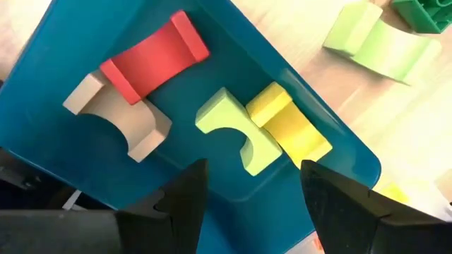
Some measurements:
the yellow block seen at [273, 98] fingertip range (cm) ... 6
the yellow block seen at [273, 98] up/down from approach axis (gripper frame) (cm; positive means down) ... -2
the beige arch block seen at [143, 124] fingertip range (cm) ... 9
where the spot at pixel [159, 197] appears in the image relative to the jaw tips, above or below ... below
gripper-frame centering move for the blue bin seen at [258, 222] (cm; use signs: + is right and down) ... 2, 9
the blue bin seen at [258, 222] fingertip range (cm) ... 10
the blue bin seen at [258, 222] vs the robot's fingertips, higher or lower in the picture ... lower
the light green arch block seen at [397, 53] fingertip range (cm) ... 13
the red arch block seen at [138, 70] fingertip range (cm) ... 9
